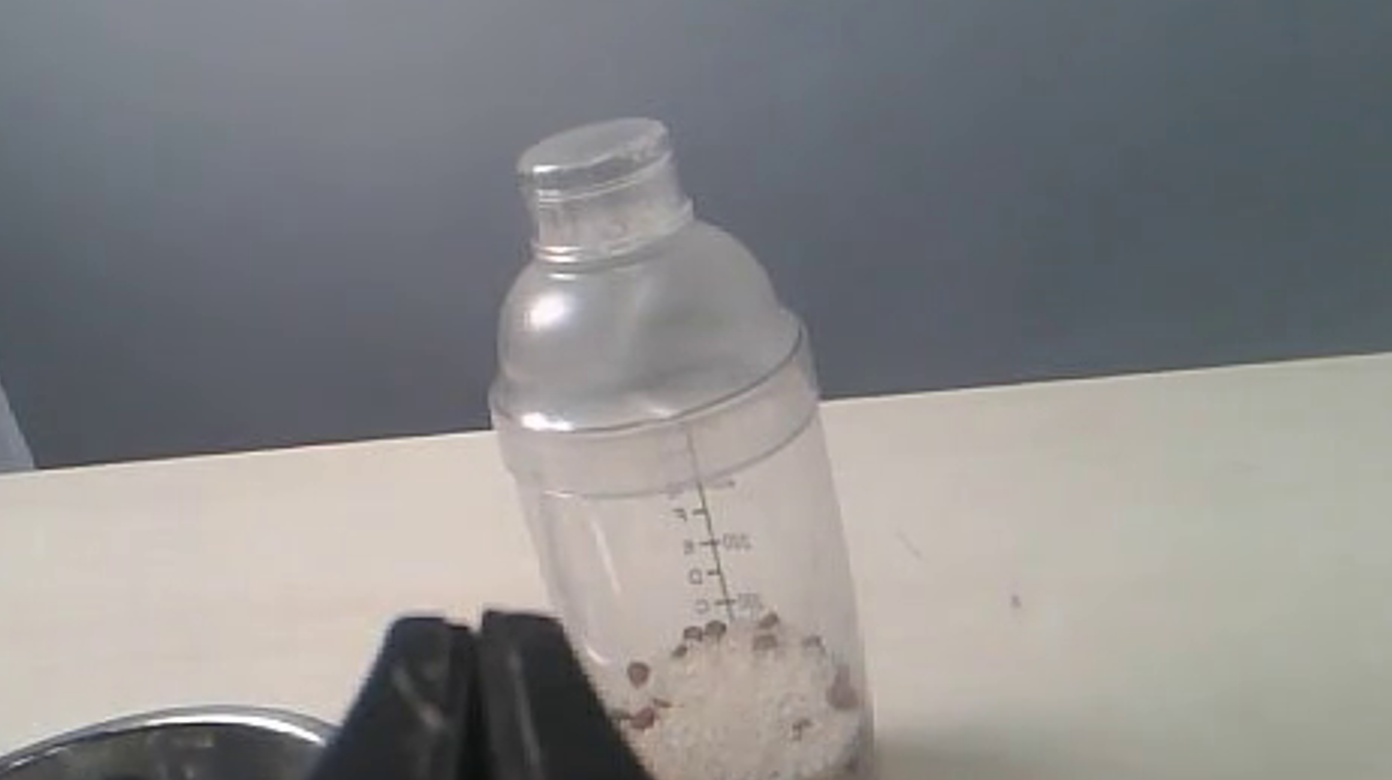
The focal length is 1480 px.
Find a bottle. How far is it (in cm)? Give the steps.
Location: (655, 399)
Opposite edges: (534, 541), (829, 479)
Apparent size = √((829 - 534)² + (541 - 479)²) = 301 px
Physical size ≈ 7.2 cm
Distance = focal length × physical size / apparent size = 1480 × 7.2 / 301 = 35.4 cm
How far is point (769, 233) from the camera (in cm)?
81.9
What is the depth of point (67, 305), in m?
1.006
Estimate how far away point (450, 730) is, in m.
0.095
